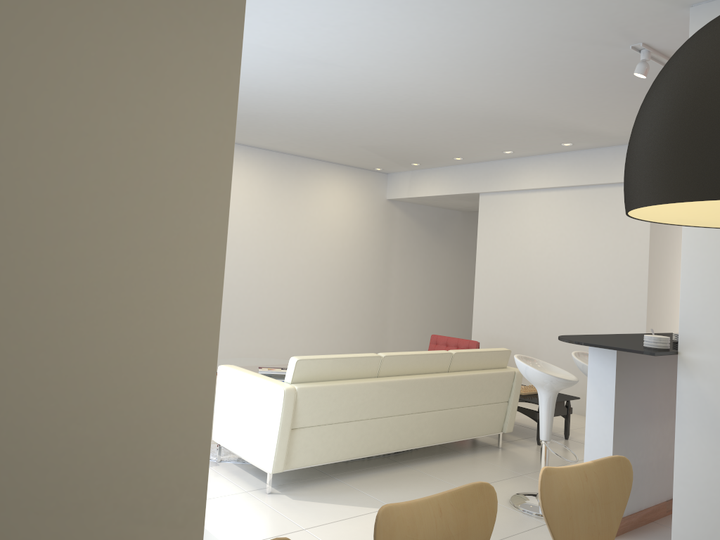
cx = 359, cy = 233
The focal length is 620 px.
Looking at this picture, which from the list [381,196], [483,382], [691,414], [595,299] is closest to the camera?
[691,414]

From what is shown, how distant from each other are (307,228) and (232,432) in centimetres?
505

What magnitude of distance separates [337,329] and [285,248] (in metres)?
1.59

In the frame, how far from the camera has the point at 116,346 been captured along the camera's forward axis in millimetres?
1933

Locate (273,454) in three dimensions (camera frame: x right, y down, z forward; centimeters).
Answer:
(-57, 147, 413)

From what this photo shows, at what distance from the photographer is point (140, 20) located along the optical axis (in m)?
1.99

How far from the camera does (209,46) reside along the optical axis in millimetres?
2134

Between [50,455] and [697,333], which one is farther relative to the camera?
[697,333]

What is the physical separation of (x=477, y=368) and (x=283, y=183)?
4671 mm

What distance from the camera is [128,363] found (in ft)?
6.42

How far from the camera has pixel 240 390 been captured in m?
4.54

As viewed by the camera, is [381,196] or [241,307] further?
[381,196]

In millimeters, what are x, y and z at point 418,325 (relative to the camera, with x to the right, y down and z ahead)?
(1022, 1601, 10835)

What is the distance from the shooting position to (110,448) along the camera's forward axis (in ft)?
6.30

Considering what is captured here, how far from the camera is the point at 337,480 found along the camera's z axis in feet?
14.9

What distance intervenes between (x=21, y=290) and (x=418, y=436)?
383 cm

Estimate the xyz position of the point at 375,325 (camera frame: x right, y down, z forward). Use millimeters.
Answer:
(248, 1509, 10214)

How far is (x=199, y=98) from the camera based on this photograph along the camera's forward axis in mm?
2110

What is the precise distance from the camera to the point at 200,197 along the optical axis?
2.11 meters

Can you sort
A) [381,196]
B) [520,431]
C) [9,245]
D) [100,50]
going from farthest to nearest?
[381,196]
[520,431]
[100,50]
[9,245]

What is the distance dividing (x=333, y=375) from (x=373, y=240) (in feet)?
19.1

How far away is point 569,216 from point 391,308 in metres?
3.69

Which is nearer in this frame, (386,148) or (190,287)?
(190,287)
